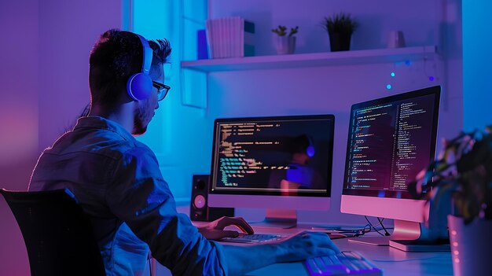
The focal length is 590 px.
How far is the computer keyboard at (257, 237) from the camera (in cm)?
205.5
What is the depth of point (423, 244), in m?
1.881
